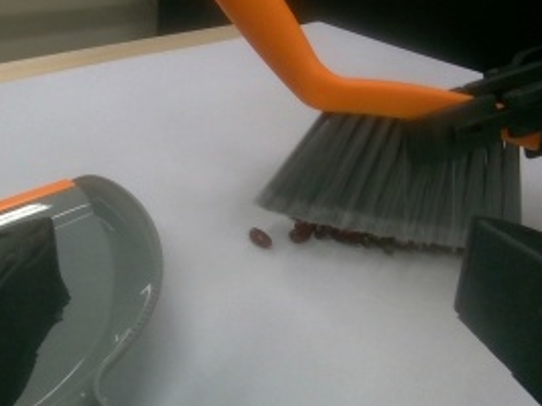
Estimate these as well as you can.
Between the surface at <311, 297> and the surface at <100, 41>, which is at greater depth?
surface at <100, 41>
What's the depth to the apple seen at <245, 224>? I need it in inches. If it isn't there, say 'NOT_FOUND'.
NOT_FOUND
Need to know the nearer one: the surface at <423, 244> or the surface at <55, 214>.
surface at <55, 214>
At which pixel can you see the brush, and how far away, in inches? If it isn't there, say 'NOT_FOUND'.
<382, 157>, 9.1 inches
